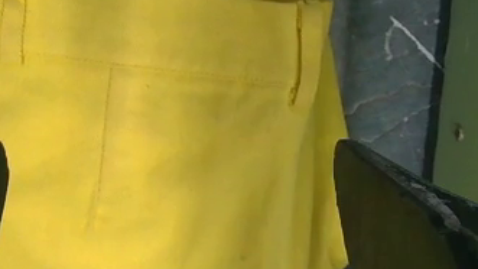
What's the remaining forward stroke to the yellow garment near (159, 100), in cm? The yellow garment near (159, 100) is 9.8 centimeters ahead.
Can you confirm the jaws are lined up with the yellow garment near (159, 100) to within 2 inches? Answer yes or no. no
